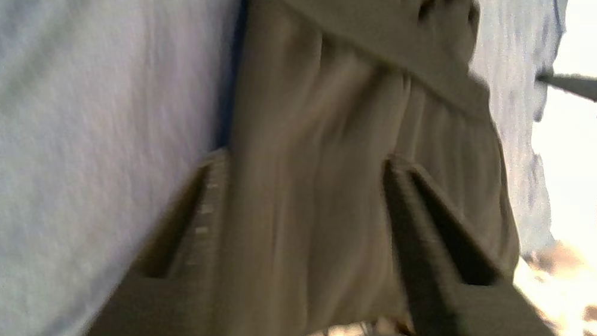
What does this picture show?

It is a blurry close-up of rumpled cloth, with a dark brownish-grey piece lying beside paler grey fabric and dark gripper fingers reaching in from the bottom.

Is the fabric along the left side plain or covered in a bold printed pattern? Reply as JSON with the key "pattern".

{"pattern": "plain"}

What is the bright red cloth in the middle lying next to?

It's dark brownish-grey, not red; grey fabric.

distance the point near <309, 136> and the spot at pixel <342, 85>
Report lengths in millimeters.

About 56 millimeters.

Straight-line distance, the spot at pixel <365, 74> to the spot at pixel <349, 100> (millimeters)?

Around 34 millimeters, point to point.

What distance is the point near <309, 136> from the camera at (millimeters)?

That's 265 millimeters.

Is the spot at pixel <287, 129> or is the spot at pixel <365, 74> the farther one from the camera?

Farther: the spot at pixel <365, 74>

